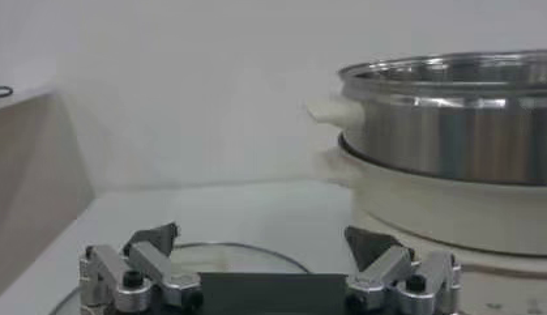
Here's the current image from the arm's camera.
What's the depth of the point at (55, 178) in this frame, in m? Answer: 0.783 meters
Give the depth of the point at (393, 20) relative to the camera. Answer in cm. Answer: 70.7 centimeters
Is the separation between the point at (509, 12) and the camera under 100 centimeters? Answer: yes
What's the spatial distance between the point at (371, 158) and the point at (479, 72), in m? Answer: 0.236 meters
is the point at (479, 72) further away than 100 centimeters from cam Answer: no
